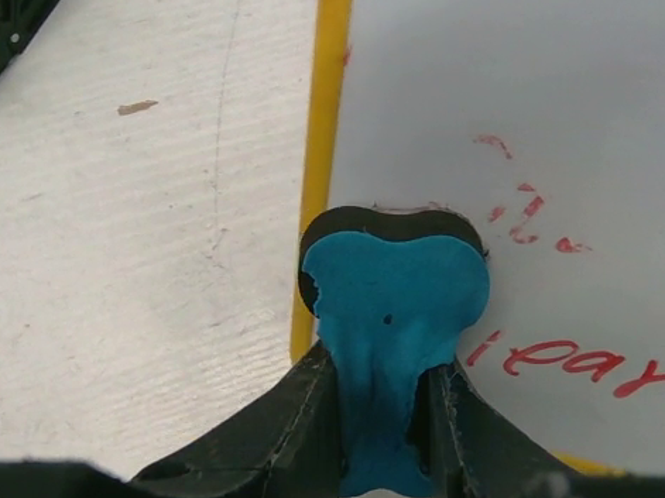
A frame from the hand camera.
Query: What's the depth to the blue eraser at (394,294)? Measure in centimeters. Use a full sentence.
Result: The depth of the blue eraser at (394,294) is 11.7 cm.
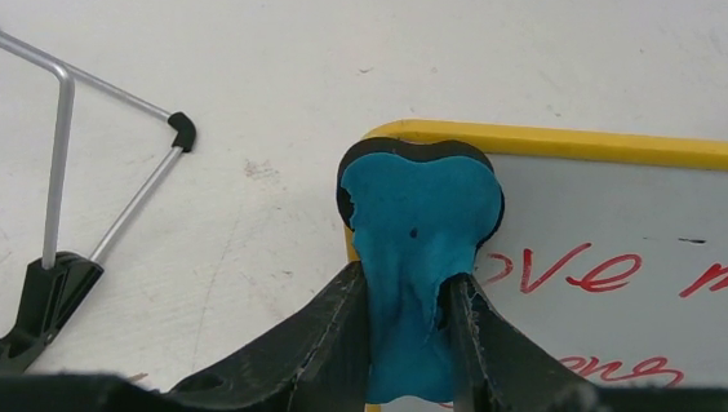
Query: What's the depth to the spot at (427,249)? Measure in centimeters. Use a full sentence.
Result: The depth of the spot at (427,249) is 13.2 cm.
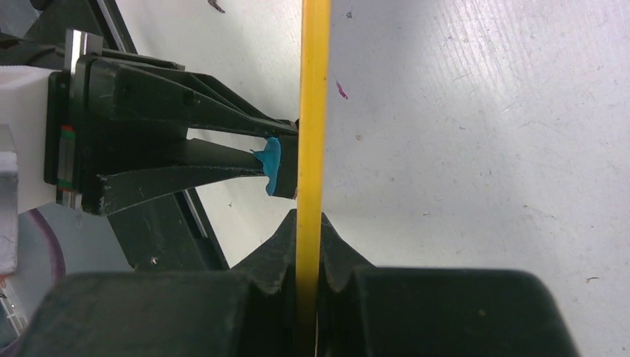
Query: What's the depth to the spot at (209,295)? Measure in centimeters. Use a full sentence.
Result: The depth of the spot at (209,295) is 3.3 cm.
